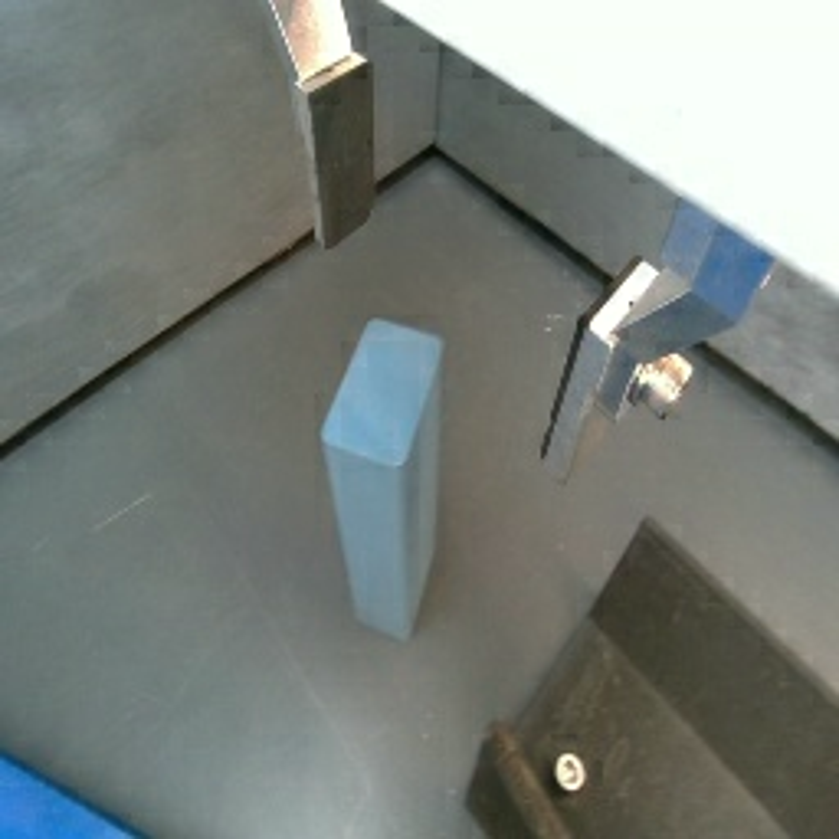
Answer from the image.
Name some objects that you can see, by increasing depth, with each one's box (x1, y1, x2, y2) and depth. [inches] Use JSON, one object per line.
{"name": "blue rectangular block", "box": [662, 200, 773, 324], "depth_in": 3.3}
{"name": "blue rectangular block", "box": [321, 321, 442, 639], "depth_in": 5.9}

